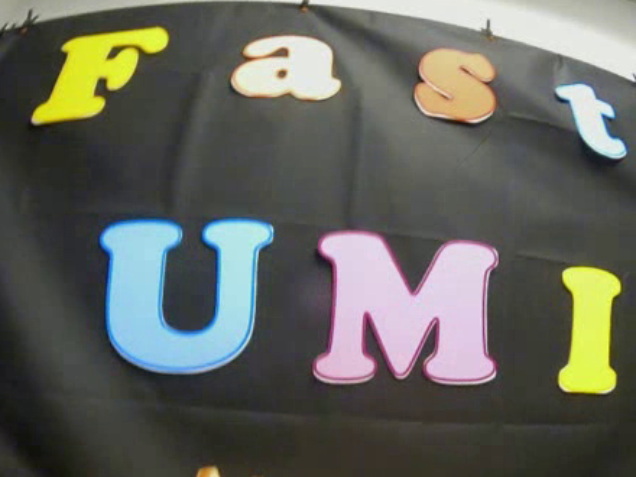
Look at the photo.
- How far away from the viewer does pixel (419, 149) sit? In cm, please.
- 93.5 cm.
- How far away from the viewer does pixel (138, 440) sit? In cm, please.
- 66.2 cm.
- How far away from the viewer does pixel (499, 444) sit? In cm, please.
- 73.7 cm.
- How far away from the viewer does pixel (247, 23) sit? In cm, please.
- 101.4 cm.
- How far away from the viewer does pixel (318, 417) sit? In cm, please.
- 71.5 cm.
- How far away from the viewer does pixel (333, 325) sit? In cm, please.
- 77.3 cm.
